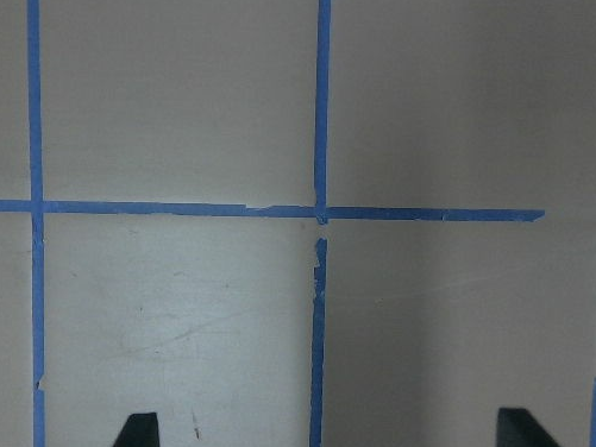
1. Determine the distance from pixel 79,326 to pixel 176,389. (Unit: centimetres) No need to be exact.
That's roughly 10 cm.
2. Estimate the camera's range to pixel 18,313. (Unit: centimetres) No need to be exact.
Close to 47 cm.
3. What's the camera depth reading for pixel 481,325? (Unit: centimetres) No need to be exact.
Roughly 47 cm from the viewpoint.
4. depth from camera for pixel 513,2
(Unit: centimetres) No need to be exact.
It's 45 cm away.
